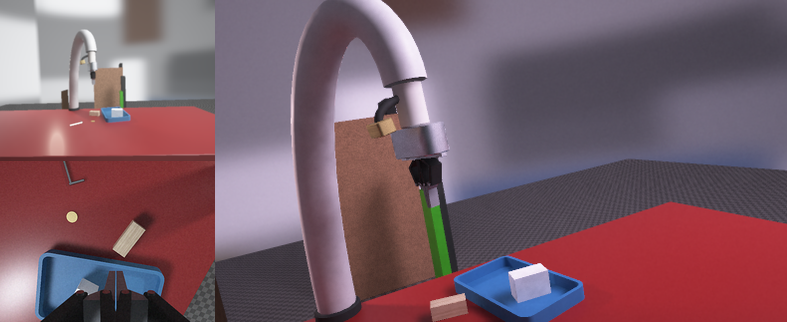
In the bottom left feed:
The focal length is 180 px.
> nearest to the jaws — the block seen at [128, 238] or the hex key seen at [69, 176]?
the block
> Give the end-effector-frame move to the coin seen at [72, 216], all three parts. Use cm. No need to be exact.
left by 9 cm, up by 4 cm, forward by 21 cm
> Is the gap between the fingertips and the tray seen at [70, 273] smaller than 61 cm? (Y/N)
Y
